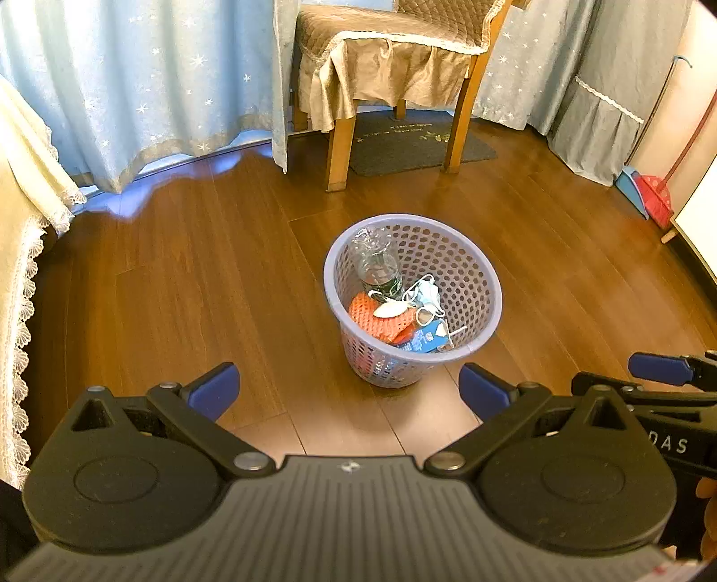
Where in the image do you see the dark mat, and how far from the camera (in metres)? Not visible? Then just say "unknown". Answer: (x=417, y=143), 1.04 m
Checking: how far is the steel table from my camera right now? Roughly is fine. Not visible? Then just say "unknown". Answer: unknown
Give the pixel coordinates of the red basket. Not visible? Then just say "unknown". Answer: unknown
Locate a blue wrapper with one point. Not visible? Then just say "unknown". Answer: (x=424, y=341)
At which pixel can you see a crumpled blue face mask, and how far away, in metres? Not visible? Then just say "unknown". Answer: (x=426, y=293), 0.52 m
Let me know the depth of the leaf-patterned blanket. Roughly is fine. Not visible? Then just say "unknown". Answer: unknown
